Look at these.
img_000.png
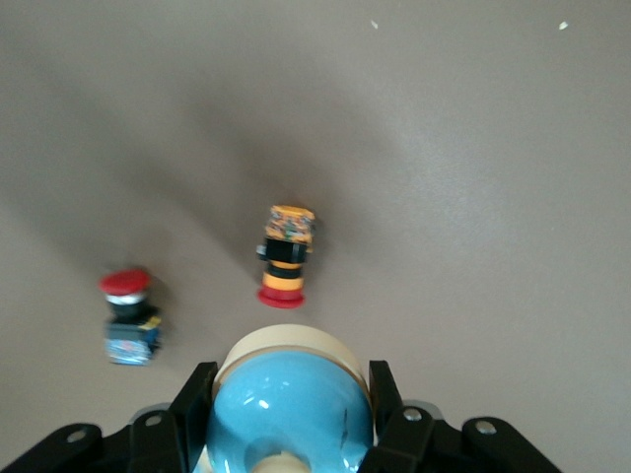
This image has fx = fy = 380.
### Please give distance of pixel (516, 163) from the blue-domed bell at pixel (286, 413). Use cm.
25.3 centimeters

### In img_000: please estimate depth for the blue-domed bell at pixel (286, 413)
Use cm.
11.7 centimeters

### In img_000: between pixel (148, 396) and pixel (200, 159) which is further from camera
pixel (148, 396)

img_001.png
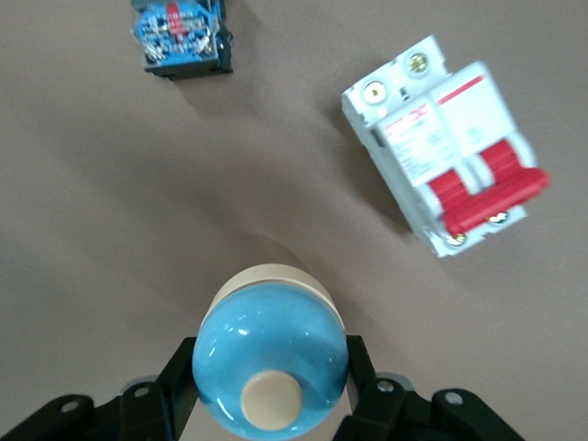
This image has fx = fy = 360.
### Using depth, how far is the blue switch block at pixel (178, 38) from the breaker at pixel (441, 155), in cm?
11.3 centimeters

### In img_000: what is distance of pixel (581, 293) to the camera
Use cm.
30.1 centimeters

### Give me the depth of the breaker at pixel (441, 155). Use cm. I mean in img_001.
11.0 centimeters

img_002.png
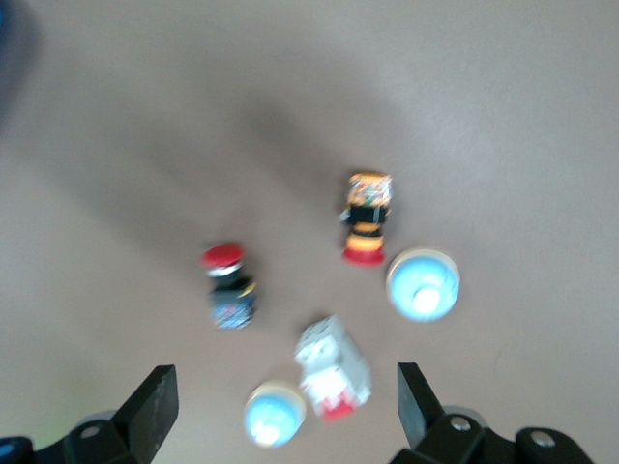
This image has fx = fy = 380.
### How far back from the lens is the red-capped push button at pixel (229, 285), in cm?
36.4 centimeters

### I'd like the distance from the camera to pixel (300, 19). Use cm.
29.7 centimeters

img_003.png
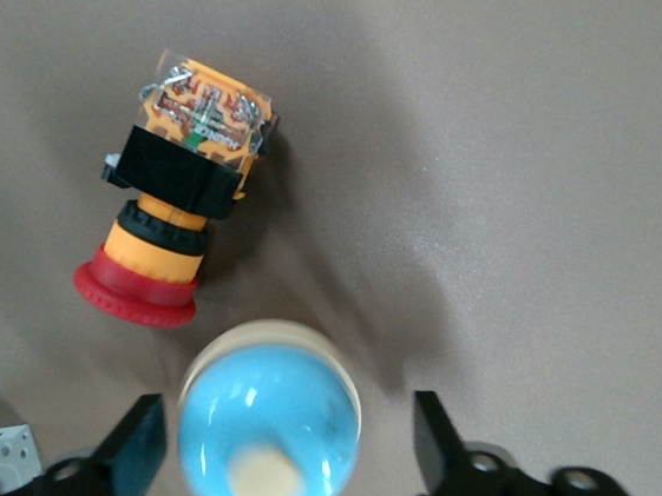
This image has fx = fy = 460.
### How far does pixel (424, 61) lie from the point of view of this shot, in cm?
14.9 centimeters

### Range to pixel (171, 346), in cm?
16.8 centimeters

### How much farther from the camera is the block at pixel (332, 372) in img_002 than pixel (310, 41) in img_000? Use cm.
5.3 centimeters

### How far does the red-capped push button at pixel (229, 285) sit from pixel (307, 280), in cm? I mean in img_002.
7.6 centimeters

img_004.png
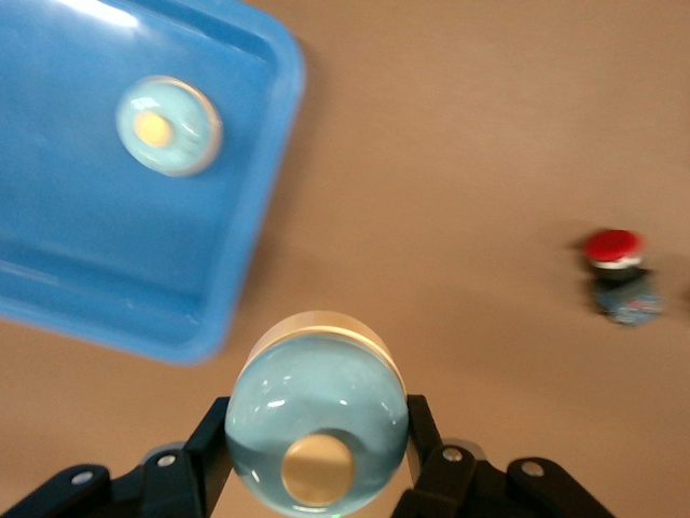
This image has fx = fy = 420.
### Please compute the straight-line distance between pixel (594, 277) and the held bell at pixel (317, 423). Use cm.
32.3 centimeters

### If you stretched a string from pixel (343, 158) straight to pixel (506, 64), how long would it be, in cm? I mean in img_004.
13.5 centimeters

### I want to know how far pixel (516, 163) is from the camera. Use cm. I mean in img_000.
28.2 centimeters

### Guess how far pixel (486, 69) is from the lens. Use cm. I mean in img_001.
16.3 centimeters

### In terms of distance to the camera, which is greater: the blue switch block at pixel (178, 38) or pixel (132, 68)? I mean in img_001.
pixel (132, 68)

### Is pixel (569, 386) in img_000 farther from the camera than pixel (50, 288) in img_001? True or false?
true

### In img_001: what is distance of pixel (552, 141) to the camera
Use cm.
16.7 centimeters

